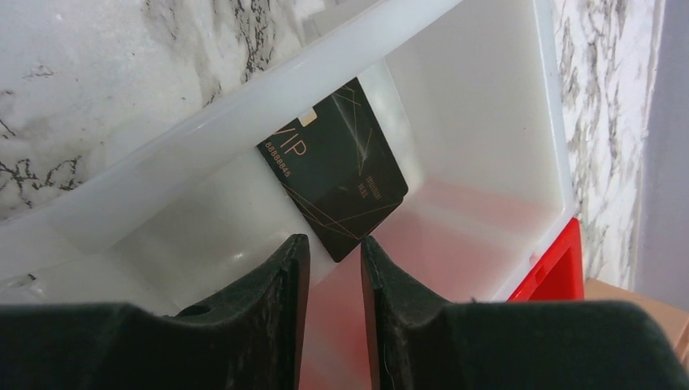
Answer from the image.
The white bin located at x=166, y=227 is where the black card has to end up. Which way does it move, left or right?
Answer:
left
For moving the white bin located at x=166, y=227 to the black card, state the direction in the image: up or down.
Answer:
up
